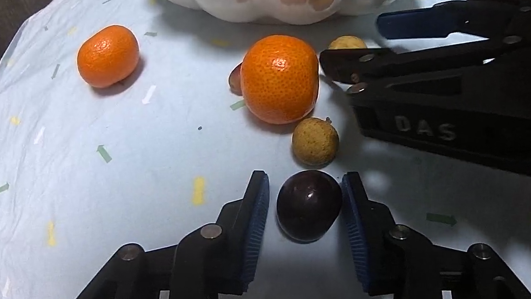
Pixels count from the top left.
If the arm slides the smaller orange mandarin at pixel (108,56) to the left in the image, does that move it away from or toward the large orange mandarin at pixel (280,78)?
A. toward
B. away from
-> B.
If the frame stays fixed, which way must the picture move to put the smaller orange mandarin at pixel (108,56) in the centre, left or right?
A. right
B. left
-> A.
